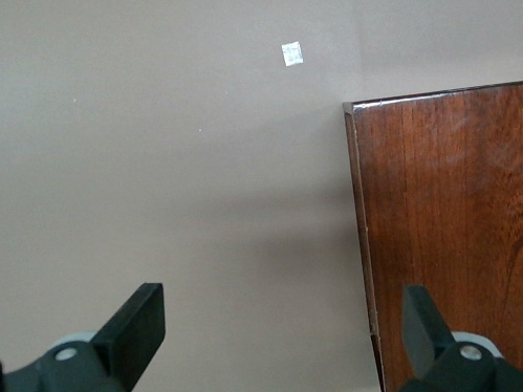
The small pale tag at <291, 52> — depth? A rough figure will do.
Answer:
It's about 55 centimeters away.
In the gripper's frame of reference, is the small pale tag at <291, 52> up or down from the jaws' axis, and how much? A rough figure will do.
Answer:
Estimate: 15 centimeters up.
